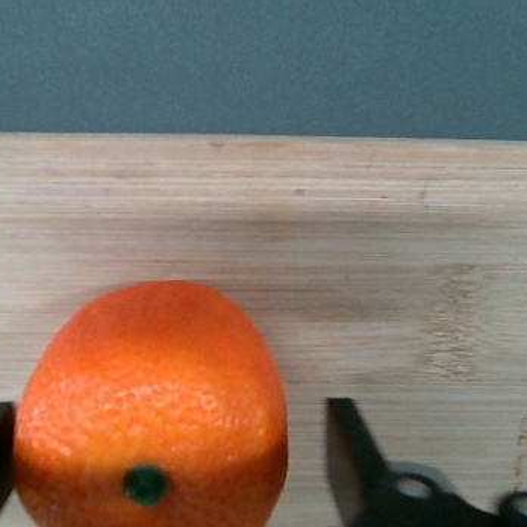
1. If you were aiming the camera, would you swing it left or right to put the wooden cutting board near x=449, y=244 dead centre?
right
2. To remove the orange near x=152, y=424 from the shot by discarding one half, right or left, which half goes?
left
